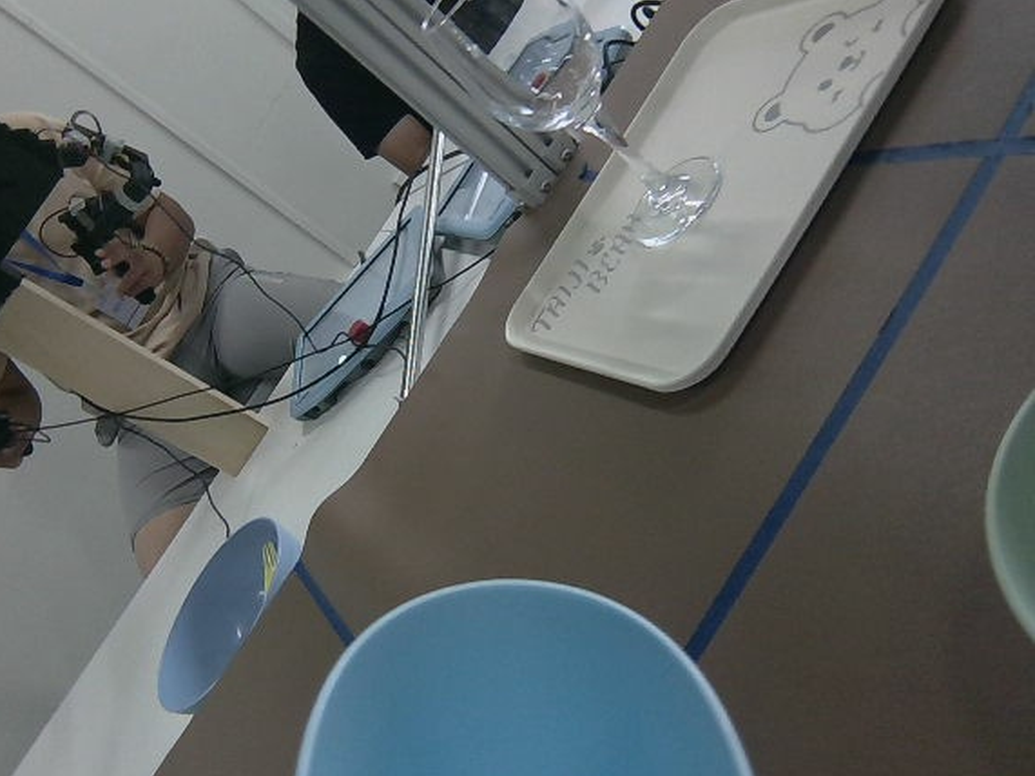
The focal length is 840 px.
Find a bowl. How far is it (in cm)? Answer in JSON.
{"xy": [240, 582], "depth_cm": 87.8}
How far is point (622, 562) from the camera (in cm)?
42.4
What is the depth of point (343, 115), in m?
1.582
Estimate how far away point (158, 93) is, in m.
2.329
